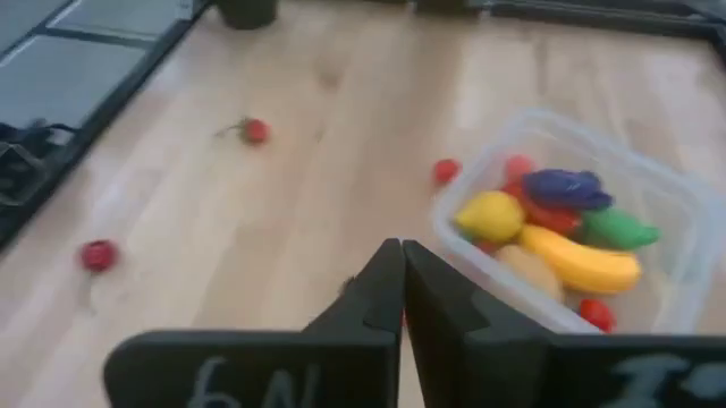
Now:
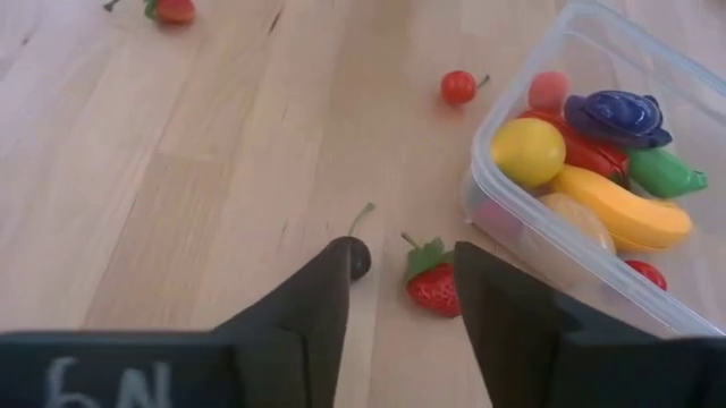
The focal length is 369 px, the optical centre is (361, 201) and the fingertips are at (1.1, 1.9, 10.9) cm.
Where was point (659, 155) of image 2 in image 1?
[610, 215]
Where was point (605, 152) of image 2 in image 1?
[558, 214]
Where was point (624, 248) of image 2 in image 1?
[579, 290]
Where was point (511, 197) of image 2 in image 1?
[457, 251]
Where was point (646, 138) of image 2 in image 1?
[587, 203]
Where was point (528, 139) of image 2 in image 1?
[485, 208]
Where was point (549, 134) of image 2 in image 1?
[505, 203]
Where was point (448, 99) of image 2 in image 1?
[439, 180]
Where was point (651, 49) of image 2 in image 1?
[587, 137]
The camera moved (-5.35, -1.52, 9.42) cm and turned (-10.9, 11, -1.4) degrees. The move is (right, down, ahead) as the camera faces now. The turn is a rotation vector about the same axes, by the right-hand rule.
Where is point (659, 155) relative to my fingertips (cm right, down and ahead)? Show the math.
Match in image 1: (610, 215)
Lens distortion: small
Without the rotation = (610, 215) rotated by (10.9, -11, 1.4) degrees = (520, 151)
Disparity in x = 520 − 659 = -139 px
Pixels from centre = 520 − 361 = 159 px
Depth = (focal length × move right − pixels from centre × move ahead) / disparity = (369 × (-5.35) − 159 × 9.42) / (-139) = (-1974.15 − 1497.78) / (-139) = -3471.93 / (-139) = 25.0 cm
Right of the camera ≈ 20.5 cm
Down from the camera ≈ -3.1 cm
Offset = (right, down, depth) − fingertips = (20.5, -3.1, 25.0) − (1.1, 1.9, 10.9) = (19.4, -5.0, 14.1) cm
Between the fingers? no
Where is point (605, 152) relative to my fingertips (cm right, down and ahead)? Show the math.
Match in image 1: (558, 214)
Lens distortion: small
Without the rotation = (558, 214) rotated by (10.9, -11, 1.4) degrees = (476, 149)
Disparity in x = 476 − 605 = -129 px
Pixels from centre = 476 − 361 = 115 px
Depth = (focal length × move right − pixels from centre × move ahead) / disparity = (369 × (-5.35) − 115 × 9.42) / (-129) = (-1974.15 − 1083.3) / (-129) = -3057.45 / (-129) = 23.7 cm
Right of the camera ≈ 15.9 cm
Down from the camera ≈ -3.2 cm
Offset = (right, down, depth) − fingertips = (15.9, -3.2, 23.7) − (1.1, 1.9, 10.9) = (14.8, -5.1, 12.8) cm
Between the fingers? no
